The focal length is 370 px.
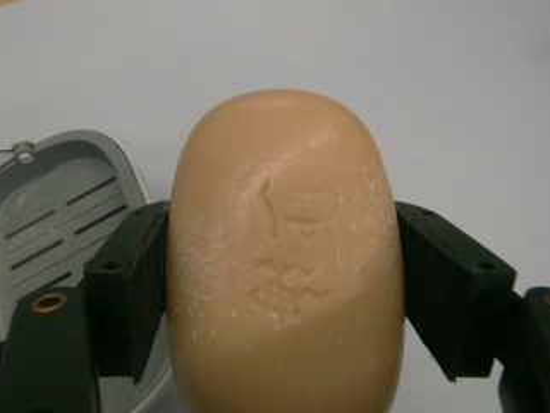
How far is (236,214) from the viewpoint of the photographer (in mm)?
77

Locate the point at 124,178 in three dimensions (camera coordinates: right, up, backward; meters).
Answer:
(-0.063, 0.012, -0.150)

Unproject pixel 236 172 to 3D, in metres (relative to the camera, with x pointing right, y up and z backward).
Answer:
(-0.008, 0.007, -0.079)

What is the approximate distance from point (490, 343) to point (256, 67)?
245 millimetres

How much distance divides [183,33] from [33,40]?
0.11 m

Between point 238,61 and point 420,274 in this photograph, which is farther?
point 238,61

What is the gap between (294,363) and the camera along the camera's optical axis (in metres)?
0.07

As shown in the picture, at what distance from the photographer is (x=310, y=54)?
289 millimetres

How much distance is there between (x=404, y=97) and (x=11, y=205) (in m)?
0.26

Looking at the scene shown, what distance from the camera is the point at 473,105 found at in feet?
0.91

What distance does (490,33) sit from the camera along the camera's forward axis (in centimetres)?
32.9

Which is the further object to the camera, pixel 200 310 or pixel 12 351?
pixel 200 310

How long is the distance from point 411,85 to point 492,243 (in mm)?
128

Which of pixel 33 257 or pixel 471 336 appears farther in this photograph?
pixel 33 257

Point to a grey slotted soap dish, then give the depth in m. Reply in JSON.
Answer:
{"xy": [30, 224], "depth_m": 0.159}

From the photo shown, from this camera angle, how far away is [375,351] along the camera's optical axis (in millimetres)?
75

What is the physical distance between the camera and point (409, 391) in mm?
173

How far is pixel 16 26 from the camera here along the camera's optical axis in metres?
0.27
